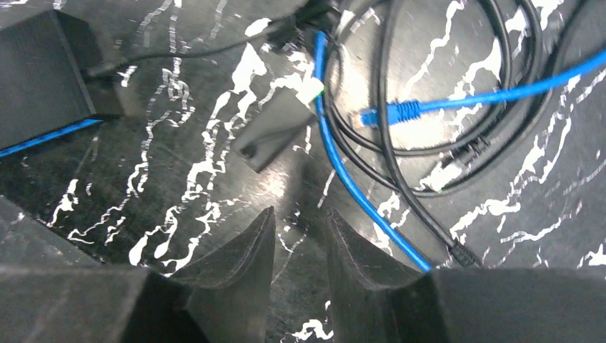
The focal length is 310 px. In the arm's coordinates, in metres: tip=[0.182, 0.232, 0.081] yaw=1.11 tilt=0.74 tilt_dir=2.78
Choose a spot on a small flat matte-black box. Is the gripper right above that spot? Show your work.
Small flat matte-black box: at (274, 130)
Where the gripper would land: (307, 188)
Error right in the image ≈ -0.017 m
Error up in the image ≈ 0.041 m
Image right, in the arm's axes = (cos(yaw), sin(yaw)) = (cos(1.11), sin(1.11)) = (0.445, 0.896)
Image up, in the arm's axes = (-sin(yaw), cos(yaw)) = (-0.896, 0.445)
Move = error right × image right + error up × image up = -0.017 × (0.445, 0.896) + 0.041 × (-0.896, 0.445) = (-0.044, 0.003) m
Goal = tip + move = (0.182, 0.232) + (-0.044, 0.003) = (0.138, 0.235) m
Distance to move = √((-0.044)² + 0.003²) = 0.044 m
Lined up (within 0.02 m)? 0.044 ≥ 0.02, so no
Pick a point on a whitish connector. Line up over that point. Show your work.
Whitish connector: at (312, 89)
Where the gripper would land: (307, 188)
Error right in the image ≈ 0.004 m
Error up in the image ≈ 0.063 m
Image right, in the arm's axes = (cos(yaw), sin(yaw)) = (cos(1.11), sin(1.11)) = (0.445, 0.896)
Image up, in the arm's axes = (-sin(yaw), cos(yaw)) = (-0.896, 0.445)
Move = error right × image right + error up × image up = 0.004 × (0.445, 0.896) + 0.063 × (-0.896, 0.445) = (-0.055, 0.032) m
Goal = tip + move = (0.182, 0.232) + (-0.055, 0.032) = (0.127, 0.264) m
Distance to move = √((-0.055)² + 0.032²) = 0.064 m
Lined up to begin with (within 0.02 m)? 0.064 ≥ 0.02, so no
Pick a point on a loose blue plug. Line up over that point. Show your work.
Loose blue plug: at (373, 117)
Where the gripper would land: (307, 188)
Error right in the image ≈ 0.043 m
Error up in the image ≈ 0.049 m
Image right, in the arm's axes = (cos(yaw), sin(yaw)) = (cos(1.11), sin(1.11)) = (0.445, 0.896)
Image up, in the arm's axes = (-sin(yaw), cos(yaw)) = (-0.896, 0.445)
Move = error right × image right + error up × image up = 0.043 × (0.445, 0.896) + 0.049 × (-0.896, 0.445) = (-0.025, 0.060) m
Goal = tip + move = (0.182, 0.232) + (-0.025, 0.060) = (0.157, 0.292) m
Distance to move = √((-0.025)² + 0.060²) = 0.065 m
Lined up to begin with (within 0.02 m)? 0.065 ≥ 0.02, so no
